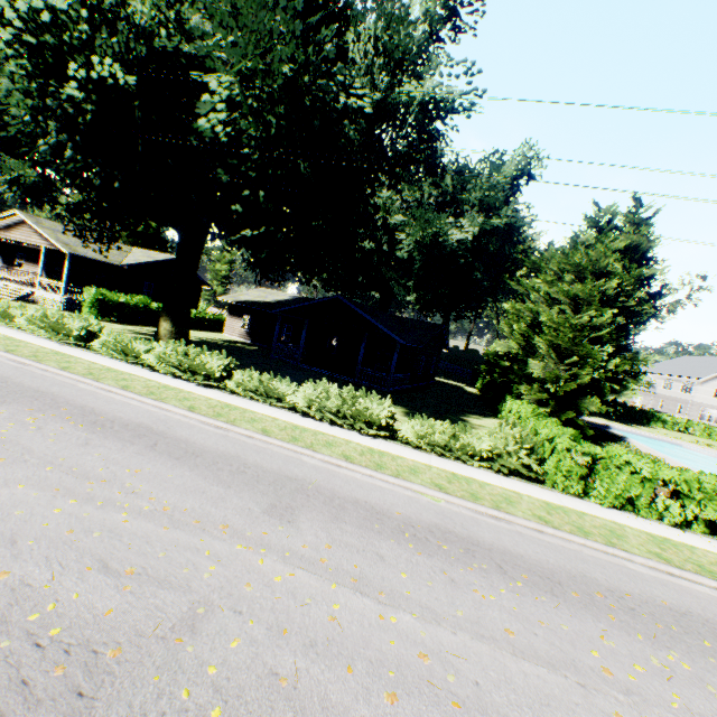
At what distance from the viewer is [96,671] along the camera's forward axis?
11.4 feet

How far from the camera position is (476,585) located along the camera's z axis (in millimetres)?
6098

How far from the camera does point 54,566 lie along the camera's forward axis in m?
4.54

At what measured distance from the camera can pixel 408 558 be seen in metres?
6.41

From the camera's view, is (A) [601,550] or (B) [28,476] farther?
(A) [601,550]

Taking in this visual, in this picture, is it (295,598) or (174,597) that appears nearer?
(174,597)

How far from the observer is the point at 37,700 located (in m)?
3.15

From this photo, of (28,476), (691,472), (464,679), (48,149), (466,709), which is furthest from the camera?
(48,149)

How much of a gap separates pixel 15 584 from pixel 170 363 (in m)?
11.7

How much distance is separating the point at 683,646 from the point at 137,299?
116ft

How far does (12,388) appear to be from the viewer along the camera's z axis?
33.1 feet

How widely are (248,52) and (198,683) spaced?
14.8 meters

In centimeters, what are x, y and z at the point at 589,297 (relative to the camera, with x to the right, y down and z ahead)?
(1348, -356, 2089)

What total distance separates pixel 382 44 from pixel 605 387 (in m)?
37.7

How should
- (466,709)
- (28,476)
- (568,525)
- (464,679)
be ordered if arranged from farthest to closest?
(568,525), (28,476), (464,679), (466,709)

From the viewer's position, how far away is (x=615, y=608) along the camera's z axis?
6344mm

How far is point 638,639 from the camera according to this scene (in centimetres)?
569

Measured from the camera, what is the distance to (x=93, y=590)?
433 cm

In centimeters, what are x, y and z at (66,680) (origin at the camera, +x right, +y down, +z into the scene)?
(-273, 301, 335)

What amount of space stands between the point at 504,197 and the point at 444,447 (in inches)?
1308

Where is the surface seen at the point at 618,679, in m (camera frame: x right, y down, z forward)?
(3.49, 4.31, 4.81)

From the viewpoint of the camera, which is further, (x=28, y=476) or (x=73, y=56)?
(x=73, y=56)

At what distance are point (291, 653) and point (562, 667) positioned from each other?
143 inches
